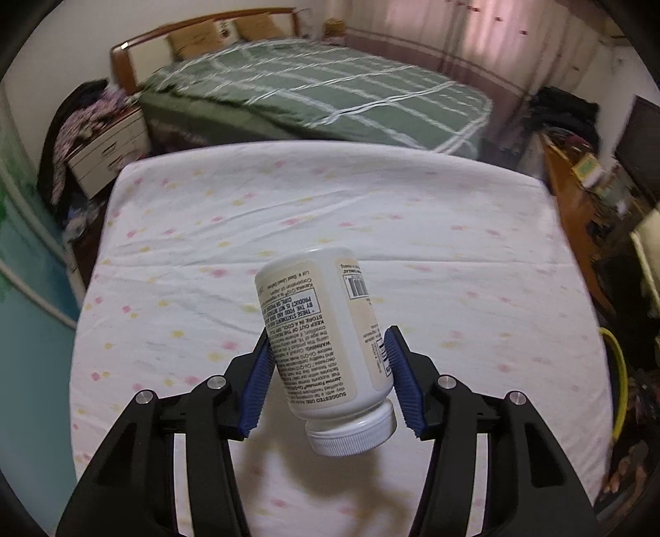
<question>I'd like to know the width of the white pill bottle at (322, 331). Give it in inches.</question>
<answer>about 1.8in</answer>
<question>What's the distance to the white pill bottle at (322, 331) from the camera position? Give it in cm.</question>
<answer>about 9.1cm</answer>
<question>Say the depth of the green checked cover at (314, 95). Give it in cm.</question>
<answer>about 82.5cm</answer>
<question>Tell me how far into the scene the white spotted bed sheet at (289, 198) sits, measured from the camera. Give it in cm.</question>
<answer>about 22.8cm</answer>
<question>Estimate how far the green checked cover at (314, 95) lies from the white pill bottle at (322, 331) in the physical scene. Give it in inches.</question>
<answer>about 40.5in</answer>
